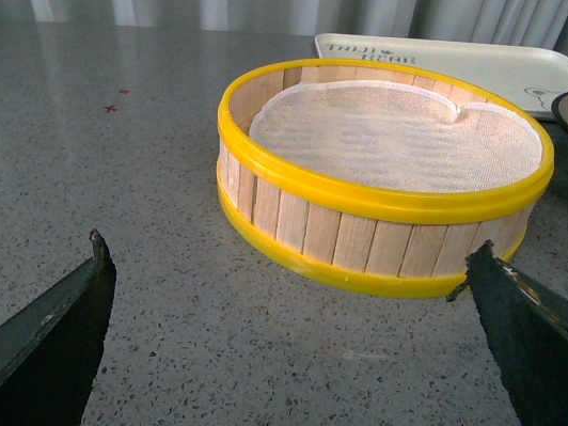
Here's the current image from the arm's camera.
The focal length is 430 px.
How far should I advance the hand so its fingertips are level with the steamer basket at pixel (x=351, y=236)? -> 9.6 cm or so.
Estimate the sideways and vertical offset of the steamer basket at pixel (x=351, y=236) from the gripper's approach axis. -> In the end effector's frame, pointing the fingers straight at the steamer basket at pixel (x=351, y=236) calls for a shift of 4.3 cm right and 6.6 cm down.
